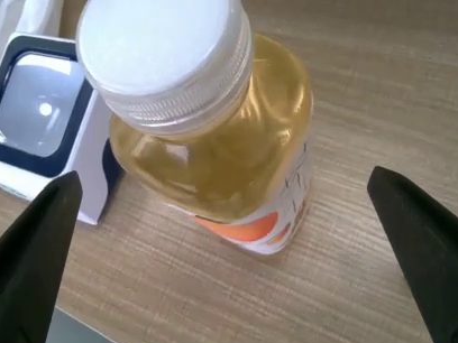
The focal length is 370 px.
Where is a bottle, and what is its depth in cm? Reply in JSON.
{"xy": [201, 84], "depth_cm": 7.3}
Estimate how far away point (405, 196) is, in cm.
10.0
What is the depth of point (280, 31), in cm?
28.5
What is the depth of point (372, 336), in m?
0.20
